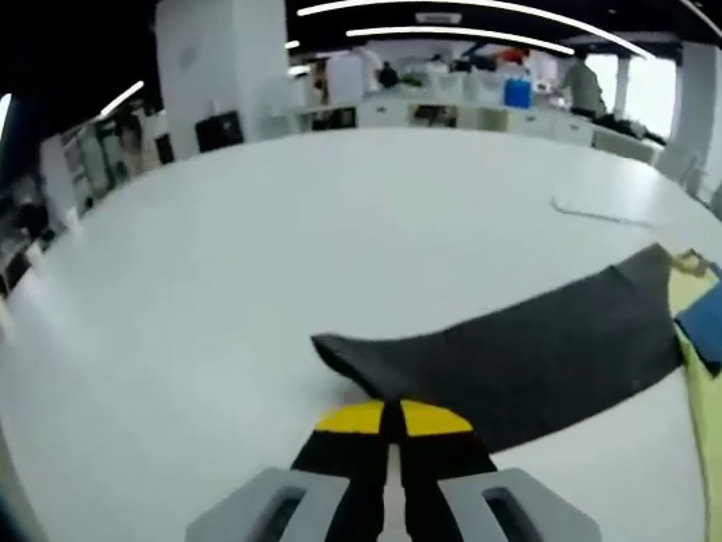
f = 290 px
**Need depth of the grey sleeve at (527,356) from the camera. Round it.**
17cm

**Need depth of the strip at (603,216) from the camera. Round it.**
33cm

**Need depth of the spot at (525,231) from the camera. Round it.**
32cm

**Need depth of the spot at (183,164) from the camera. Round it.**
99cm

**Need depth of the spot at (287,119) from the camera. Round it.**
244cm

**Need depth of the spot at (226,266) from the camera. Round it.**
34cm

